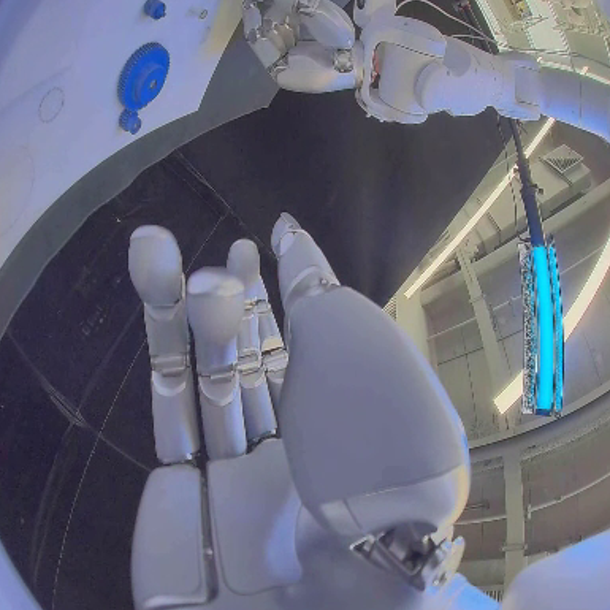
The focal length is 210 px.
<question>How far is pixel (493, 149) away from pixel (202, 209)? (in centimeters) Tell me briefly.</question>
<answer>171.6cm or so.</answer>
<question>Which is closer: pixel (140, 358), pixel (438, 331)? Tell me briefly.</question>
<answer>Pixel (140, 358), I think.</answer>
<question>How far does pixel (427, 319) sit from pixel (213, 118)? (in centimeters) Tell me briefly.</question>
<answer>339.5cm or so.</answer>
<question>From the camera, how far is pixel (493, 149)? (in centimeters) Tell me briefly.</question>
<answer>90.5cm from the camera.</answer>
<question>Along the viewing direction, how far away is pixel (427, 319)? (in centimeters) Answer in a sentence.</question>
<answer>Its depth is about 298.7cm.</answer>
